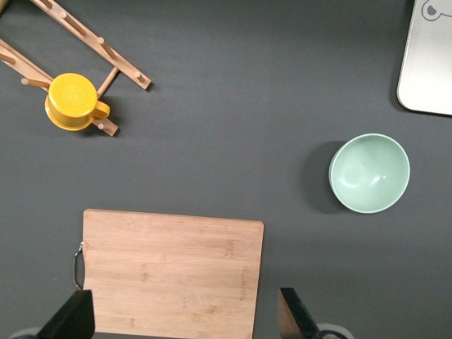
Tool tip moves 87 cm along its heading. Still short of the wooden cutting board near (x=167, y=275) afterwards? Answer: no
Is the wooden cutting board further left than the gripper is? Answer: yes
